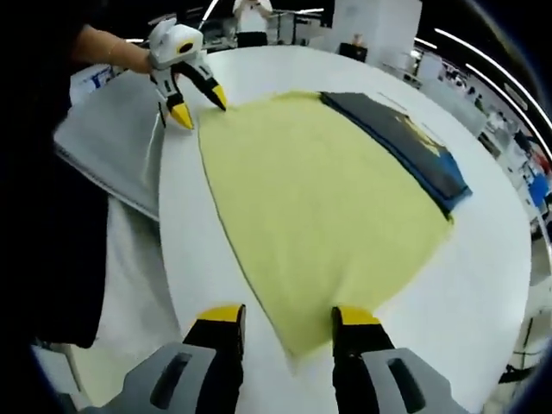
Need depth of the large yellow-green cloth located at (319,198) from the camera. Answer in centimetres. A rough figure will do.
Around 17 centimetres.
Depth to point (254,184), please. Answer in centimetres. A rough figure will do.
Approximately 18 centimetres.
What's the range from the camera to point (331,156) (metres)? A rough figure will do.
It's about 0.20 metres away.
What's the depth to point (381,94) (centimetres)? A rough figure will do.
Roughly 38 centimetres from the viewpoint.
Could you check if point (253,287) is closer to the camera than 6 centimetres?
no
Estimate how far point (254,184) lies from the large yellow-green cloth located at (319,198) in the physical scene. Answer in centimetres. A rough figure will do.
Roughly 7 centimetres.
